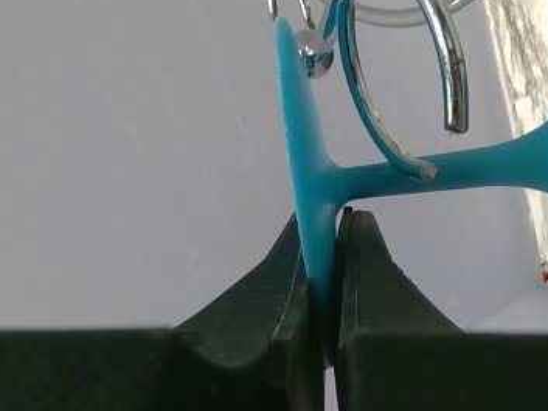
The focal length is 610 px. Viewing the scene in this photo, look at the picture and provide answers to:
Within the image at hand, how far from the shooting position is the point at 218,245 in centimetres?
52.3

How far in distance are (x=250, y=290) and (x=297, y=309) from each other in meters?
0.011

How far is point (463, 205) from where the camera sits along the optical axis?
585 mm

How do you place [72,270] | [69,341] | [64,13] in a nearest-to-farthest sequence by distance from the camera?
[69,341] → [64,13] → [72,270]

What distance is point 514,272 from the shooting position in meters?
0.635

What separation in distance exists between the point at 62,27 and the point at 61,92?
4.5 cm

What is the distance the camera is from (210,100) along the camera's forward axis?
479 millimetres

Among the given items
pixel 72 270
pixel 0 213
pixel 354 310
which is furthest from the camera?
pixel 72 270

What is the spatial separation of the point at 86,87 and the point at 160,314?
19.4 centimetres

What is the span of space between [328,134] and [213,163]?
0.099m

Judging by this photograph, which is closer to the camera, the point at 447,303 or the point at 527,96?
the point at 527,96

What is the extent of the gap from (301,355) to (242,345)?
1.1 cm

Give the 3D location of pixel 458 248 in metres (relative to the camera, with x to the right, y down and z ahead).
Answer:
(0.186, 0.044, 0.602)

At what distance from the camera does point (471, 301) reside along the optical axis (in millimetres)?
630

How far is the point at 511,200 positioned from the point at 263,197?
0.862 ft

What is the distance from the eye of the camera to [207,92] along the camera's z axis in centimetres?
47.6

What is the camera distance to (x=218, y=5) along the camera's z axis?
45.5 centimetres

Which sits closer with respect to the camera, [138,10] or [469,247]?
[138,10]

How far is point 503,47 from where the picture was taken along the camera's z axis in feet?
1.661

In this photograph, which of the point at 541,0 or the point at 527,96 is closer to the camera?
the point at 541,0

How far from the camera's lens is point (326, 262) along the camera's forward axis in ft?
0.349

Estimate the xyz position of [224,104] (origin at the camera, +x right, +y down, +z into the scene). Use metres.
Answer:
(-0.038, -0.079, 0.484)

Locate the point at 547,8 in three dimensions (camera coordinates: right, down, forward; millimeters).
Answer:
(208, -150, 430)
